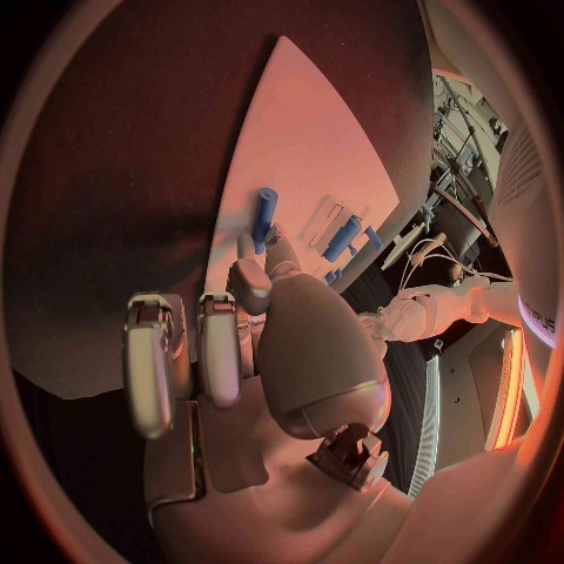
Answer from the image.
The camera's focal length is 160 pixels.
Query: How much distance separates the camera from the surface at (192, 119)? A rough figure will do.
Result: 6 cm
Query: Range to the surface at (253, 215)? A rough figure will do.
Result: 13 cm
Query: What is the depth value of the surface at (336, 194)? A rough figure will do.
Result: 16 cm
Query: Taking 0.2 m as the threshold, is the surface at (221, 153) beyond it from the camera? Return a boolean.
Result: false
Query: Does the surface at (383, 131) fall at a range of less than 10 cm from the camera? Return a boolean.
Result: false
